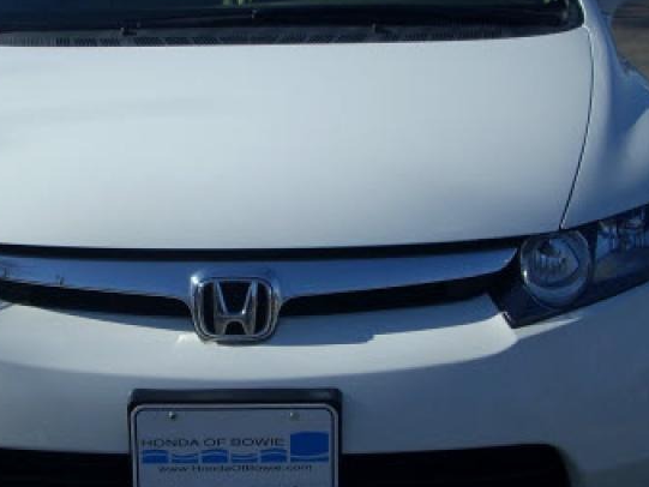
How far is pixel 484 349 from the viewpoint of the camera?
7.21 feet

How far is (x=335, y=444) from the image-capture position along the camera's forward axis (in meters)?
2.18

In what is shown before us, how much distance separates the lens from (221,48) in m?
2.86

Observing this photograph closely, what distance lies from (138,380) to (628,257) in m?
0.90

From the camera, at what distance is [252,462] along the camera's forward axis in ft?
7.16

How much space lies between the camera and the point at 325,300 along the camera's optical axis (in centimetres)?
223

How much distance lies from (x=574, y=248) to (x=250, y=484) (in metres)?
0.70

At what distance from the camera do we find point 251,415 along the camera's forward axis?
7.07ft

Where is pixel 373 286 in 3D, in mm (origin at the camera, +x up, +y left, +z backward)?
(-72, -83, -2226)

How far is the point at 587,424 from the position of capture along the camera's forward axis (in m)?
2.26

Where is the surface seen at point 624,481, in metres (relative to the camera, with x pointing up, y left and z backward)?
(-0.42, -0.52, -2.33)

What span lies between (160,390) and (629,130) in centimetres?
109

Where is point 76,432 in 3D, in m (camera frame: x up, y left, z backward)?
(-0.32, 0.42, -2.17)

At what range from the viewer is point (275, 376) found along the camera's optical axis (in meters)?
2.15

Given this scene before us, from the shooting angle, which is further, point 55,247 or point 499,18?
point 499,18

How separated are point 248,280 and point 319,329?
147 mm

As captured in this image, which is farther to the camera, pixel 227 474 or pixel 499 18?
pixel 499 18

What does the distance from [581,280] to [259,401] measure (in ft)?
2.00

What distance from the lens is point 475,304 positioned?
89.3 inches

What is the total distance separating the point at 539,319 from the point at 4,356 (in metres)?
0.91
